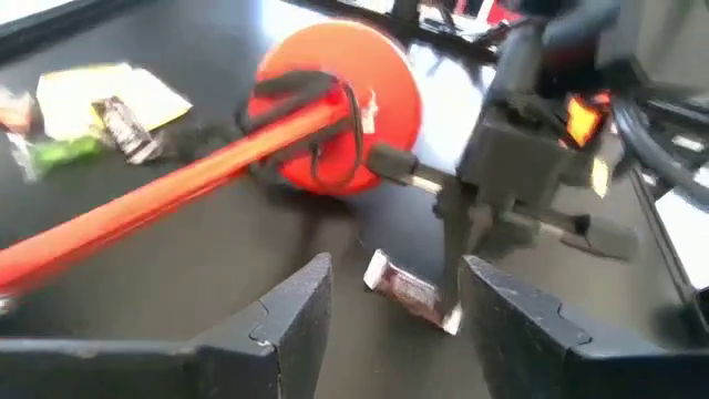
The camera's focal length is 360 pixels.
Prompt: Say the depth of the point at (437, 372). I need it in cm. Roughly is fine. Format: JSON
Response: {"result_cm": 24}

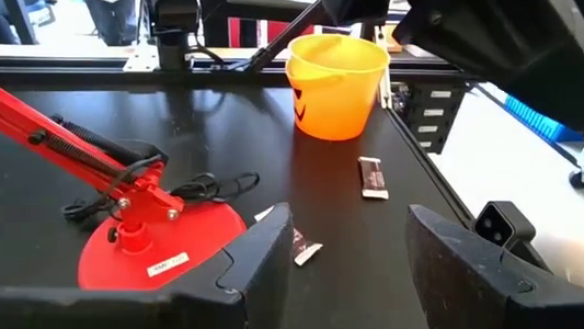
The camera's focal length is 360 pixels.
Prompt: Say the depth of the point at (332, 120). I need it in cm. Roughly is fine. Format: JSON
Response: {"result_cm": 50}

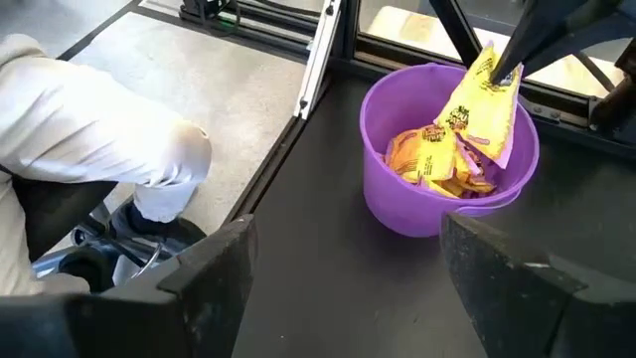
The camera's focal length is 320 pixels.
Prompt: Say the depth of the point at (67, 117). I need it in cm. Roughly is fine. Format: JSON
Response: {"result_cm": 57}

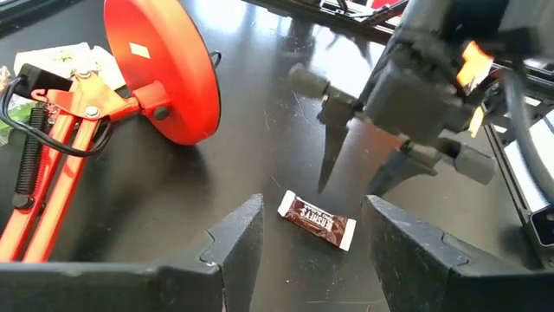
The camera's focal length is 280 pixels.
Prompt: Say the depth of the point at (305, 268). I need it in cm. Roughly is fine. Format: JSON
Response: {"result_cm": 25}

